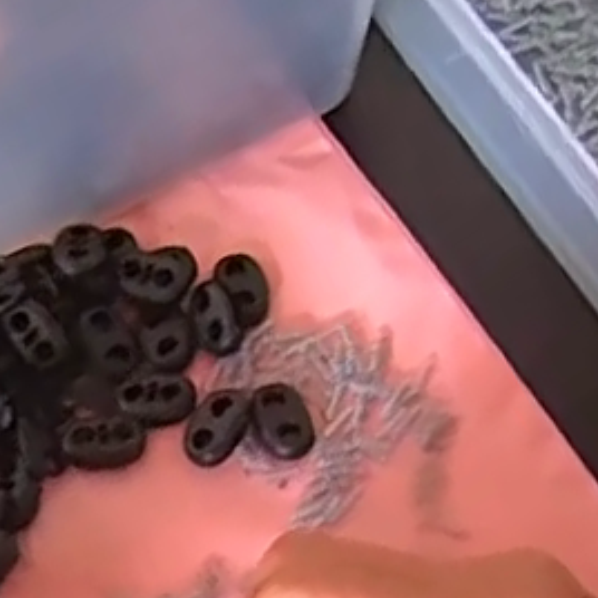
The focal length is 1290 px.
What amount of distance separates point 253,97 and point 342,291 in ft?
0.197

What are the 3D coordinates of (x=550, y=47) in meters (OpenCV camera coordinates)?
(0.075, -0.075, 0.398)

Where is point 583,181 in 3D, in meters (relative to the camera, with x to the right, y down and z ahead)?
(0.070, -0.028, 0.323)

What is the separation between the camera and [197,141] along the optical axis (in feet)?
1.209

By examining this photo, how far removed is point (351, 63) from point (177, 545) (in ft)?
0.488

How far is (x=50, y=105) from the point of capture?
37.9cm

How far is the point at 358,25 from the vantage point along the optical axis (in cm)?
36.6

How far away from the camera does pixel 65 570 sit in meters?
0.320

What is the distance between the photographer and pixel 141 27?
379 millimetres

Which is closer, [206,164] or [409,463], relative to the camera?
[409,463]

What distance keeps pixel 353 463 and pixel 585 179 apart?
0.301 feet

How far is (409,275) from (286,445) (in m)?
0.060

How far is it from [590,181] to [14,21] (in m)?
0.176

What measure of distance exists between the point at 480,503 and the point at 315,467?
0.143ft

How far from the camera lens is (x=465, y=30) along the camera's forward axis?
347 millimetres

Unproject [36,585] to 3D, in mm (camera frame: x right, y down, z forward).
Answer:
(-66, 72, 318)

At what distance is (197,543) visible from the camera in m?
0.325

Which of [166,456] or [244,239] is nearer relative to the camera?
[166,456]

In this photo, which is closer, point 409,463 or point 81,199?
point 409,463

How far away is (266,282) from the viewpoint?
0.361 metres

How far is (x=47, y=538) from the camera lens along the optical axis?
0.324 metres
